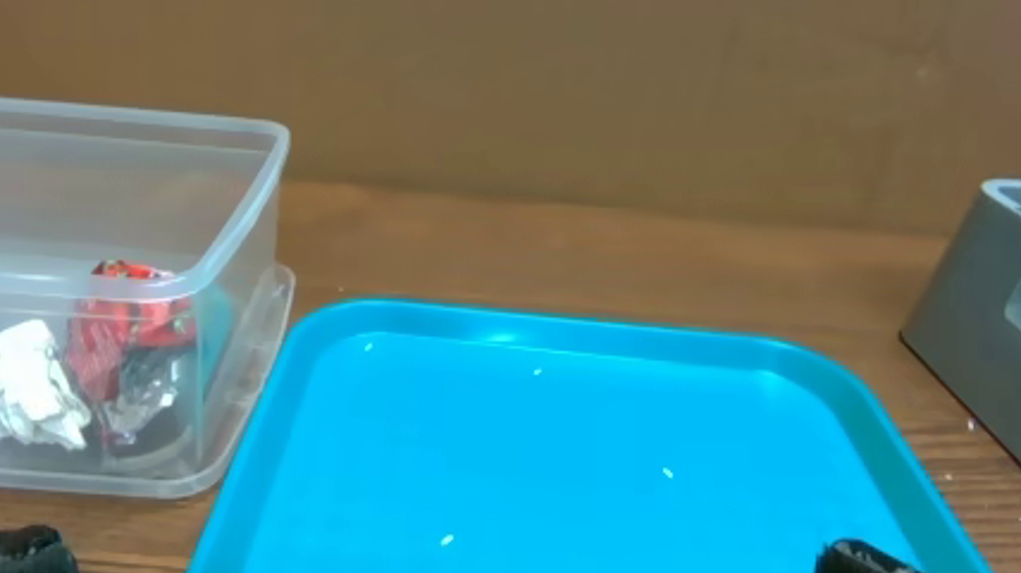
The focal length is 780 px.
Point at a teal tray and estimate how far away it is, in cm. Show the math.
Location: (588, 488)
Endpoints: (213, 512), (953, 512)
Size in pixels = 953 - 213 = 740 px
Physical size ≈ 30.5 cm
Distance = focal length × physical size / size in pixels = 780 × 30.5 / 740 = 32.1 cm
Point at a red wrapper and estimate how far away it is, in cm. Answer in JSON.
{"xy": [130, 318], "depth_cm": 26.4}
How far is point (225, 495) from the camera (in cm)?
30.1
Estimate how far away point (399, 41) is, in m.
0.562
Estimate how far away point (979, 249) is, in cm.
42.5
